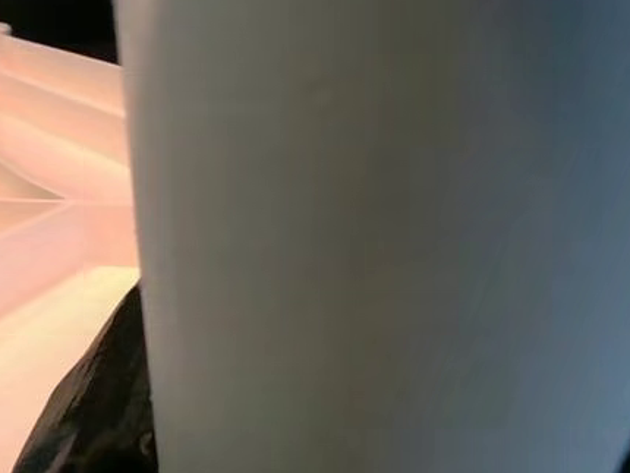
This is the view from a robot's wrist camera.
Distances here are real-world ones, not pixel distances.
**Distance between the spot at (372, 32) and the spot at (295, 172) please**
distance from the spot at (372, 32) to the spot at (295, 172) is roughly 13 mm

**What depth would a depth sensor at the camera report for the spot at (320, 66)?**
The spot at (320, 66) sits 46 mm from the camera.

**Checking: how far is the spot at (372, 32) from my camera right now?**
The estimated depth of the spot at (372, 32) from the camera is 45 mm.

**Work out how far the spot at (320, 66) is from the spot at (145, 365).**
The estimated distance from the spot at (145, 365) to the spot at (320, 66) is 39 mm.

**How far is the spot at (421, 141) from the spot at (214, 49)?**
Straight-line distance, the spot at (421, 141) to the spot at (214, 49): 19 mm.

